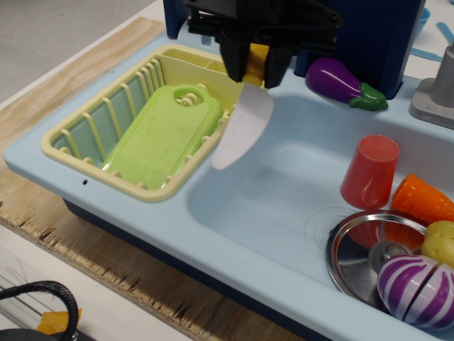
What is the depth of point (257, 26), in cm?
26.8
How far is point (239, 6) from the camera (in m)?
0.260
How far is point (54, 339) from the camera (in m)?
0.263
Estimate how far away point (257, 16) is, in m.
0.264
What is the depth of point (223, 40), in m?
0.287
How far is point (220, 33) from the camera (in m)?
0.285
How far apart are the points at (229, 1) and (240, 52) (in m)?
0.043
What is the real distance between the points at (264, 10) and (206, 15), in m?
0.054
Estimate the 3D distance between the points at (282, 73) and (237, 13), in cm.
5.8
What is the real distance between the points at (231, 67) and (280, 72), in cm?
3.6
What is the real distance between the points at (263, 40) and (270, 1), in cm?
4.3
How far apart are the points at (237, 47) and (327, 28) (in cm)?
6.2
